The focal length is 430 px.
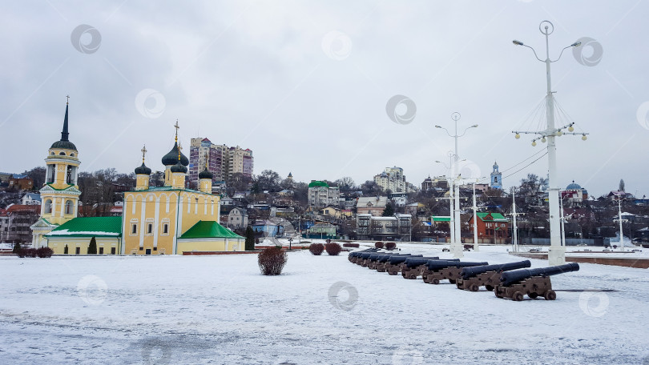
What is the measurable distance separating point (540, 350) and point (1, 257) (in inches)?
1669

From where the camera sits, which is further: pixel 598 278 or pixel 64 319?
pixel 598 278

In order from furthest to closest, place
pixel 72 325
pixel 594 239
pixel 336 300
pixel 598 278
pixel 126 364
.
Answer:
pixel 594 239
pixel 598 278
pixel 336 300
pixel 72 325
pixel 126 364

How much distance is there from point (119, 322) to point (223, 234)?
37.0 m

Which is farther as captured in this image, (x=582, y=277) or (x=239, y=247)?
(x=239, y=247)

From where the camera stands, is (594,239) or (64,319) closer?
(64,319)

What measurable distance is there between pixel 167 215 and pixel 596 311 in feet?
141

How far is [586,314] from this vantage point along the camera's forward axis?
903 centimetres

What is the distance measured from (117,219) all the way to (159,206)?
740cm

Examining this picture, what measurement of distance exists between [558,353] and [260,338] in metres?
4.54

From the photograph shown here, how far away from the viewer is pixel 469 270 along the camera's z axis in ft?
43.9

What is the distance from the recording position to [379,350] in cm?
643

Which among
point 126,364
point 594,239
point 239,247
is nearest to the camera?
point 126,364

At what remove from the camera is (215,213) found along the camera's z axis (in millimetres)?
49750

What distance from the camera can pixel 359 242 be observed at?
7456 cm

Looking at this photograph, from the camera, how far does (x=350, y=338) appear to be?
7.18 meters

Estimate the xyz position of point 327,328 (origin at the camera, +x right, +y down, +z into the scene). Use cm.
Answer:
(5, 269, 791)

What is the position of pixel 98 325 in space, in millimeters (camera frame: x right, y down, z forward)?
(-4251, 2686, 8070)

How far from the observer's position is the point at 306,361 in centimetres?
583

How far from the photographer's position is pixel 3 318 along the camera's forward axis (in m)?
8.70

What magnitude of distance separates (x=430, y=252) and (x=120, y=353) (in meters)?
37.5

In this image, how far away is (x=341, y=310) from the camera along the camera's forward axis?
9641 mm

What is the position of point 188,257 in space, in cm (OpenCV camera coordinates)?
(-1140, 629, 3606)
